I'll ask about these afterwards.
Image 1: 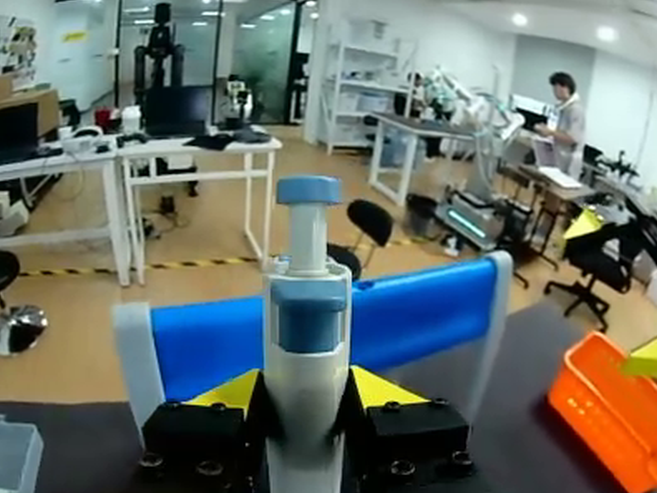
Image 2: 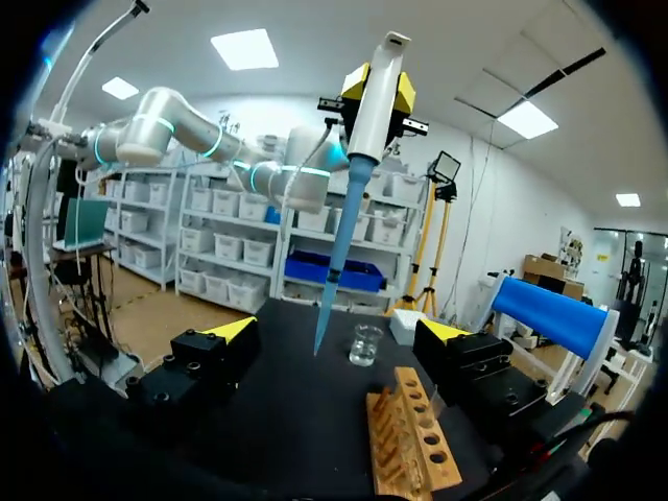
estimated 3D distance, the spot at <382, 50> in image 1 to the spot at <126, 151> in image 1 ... 4.09 metres.
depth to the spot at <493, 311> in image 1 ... 0.28 metres.
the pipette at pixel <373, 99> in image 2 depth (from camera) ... 0.14 metres.
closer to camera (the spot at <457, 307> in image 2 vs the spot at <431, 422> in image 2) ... The spot at <431, 422> in image 2.
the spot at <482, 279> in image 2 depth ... 2.16 metres.
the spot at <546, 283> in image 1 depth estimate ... 2.32 metres.
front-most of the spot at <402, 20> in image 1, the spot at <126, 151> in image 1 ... The spot at <126, 151> in image 1.
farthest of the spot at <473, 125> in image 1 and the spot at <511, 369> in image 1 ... The spot at <473, 125> in image 1.
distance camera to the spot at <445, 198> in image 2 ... 1.97 metres.
